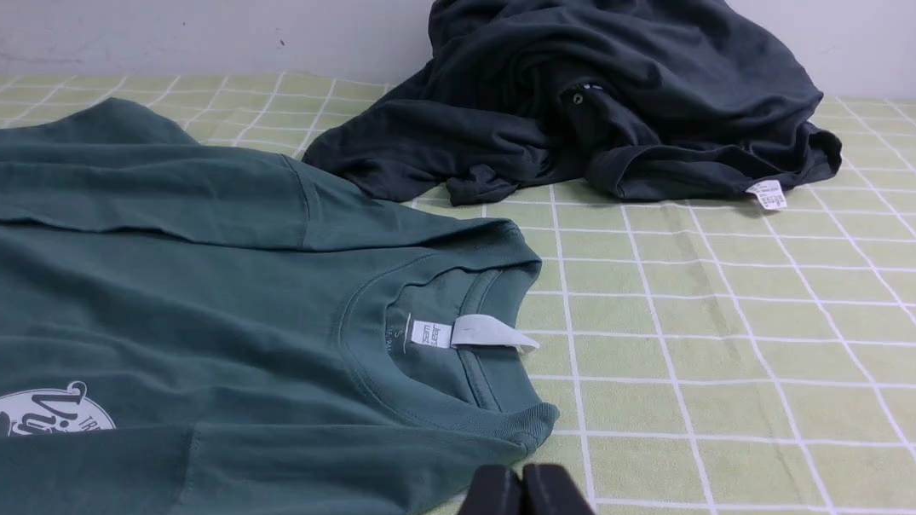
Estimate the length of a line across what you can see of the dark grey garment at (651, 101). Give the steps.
Physical span: about 31.0 cm
Endpoints: (377, 101), (819, 101)
Span in the image = 819 - 377 = 442 px
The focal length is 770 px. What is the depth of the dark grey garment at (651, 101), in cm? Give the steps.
Distance from the camera = focal length * physical span / span in the image = 770 * 31.0 / 442 = 54.0 cm
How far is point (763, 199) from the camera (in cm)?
51.9
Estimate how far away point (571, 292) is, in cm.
44.3
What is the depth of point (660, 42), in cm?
54.0
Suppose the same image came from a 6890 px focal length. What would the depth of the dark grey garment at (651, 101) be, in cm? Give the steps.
Distance from the camera = focal length * physical span / span in the image = 6890 * 31.0 / 442 = 483.2 cm
